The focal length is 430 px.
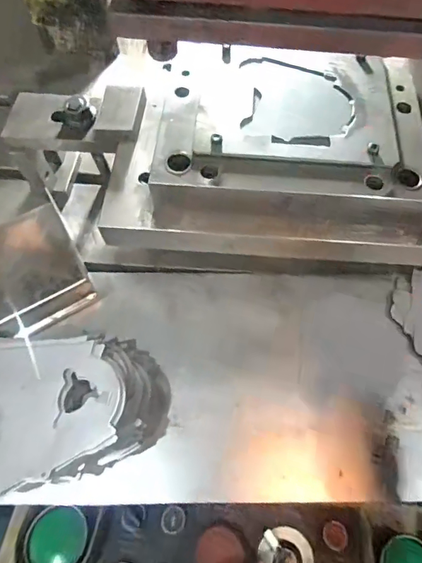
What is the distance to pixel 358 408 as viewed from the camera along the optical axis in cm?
56.6

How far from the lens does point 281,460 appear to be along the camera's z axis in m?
0.551

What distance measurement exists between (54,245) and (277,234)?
314 mm

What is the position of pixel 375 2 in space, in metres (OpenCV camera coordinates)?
(0.116, -0.196, 0.273)

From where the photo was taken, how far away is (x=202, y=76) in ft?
1.704

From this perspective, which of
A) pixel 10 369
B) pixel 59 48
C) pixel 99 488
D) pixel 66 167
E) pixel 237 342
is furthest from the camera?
pixel 59 48

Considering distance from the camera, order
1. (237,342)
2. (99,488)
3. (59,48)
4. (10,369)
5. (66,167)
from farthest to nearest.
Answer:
1. (59,48)
2. (66,167)
3. (237,342)
4. (99,488)
5. (10,369)

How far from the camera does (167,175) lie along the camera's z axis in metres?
0.468

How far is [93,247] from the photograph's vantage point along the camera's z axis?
65.7cm

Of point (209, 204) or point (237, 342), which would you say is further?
point (237, 342)

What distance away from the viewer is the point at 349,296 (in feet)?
1.994

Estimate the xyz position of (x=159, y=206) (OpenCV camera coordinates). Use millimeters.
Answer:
(-58, -88, 499)

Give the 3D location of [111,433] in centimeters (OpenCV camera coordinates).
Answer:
(-9.1, 13.8, 44.3)

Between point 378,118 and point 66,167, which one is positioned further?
point 66,167

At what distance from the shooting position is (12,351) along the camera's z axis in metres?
0.473

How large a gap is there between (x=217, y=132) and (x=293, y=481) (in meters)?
0.415

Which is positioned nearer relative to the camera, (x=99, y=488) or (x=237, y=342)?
(x=99, y=488)

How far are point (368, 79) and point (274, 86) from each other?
124 millimetres

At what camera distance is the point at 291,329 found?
59.8 cm

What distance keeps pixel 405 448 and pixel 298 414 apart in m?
0.130

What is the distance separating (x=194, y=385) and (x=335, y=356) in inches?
7.37

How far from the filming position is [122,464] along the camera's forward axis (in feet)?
1.813

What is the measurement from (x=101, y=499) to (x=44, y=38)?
2.468ft
